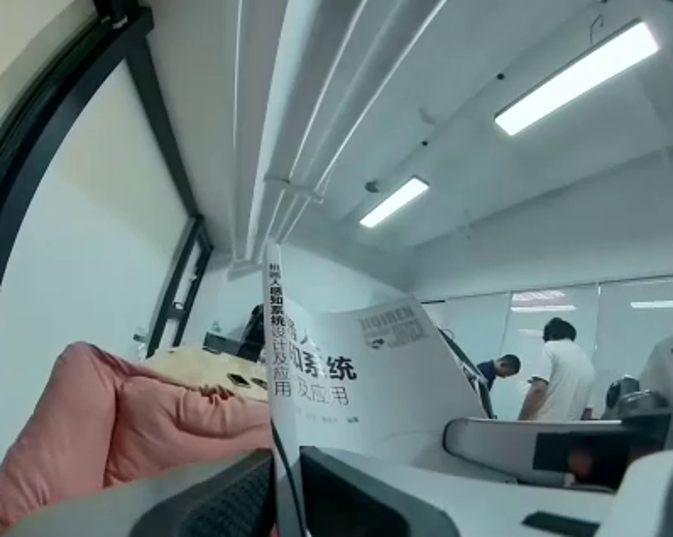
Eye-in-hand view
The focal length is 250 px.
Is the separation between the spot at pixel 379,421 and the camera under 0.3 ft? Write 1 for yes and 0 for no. 0
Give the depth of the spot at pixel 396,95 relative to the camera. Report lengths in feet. Looks like 5.0 ft.
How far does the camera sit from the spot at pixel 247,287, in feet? Depth: 10.1 ft.
